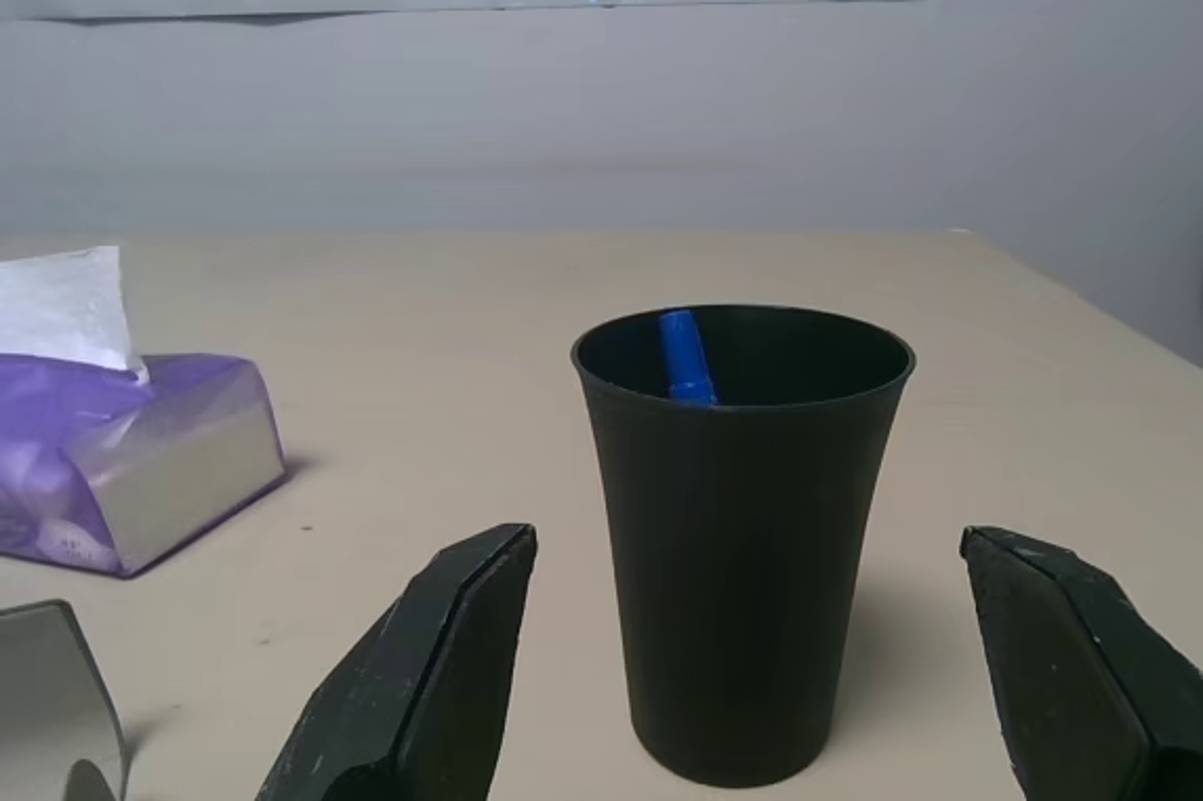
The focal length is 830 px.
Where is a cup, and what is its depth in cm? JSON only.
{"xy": [741, 545], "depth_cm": 18.6}
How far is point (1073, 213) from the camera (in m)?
1.37
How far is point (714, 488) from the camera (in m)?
0.18
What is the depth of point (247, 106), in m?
1.33
